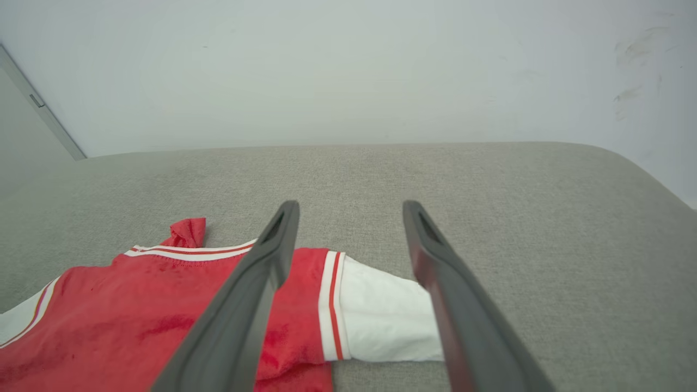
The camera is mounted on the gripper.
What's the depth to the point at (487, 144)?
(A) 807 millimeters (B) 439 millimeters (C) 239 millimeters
B
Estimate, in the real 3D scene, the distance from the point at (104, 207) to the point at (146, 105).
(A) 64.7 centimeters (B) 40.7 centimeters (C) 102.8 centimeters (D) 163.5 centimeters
B
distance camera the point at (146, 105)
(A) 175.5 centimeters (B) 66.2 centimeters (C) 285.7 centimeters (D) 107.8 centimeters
B
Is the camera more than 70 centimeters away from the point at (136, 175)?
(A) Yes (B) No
B
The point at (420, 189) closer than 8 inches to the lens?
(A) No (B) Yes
A
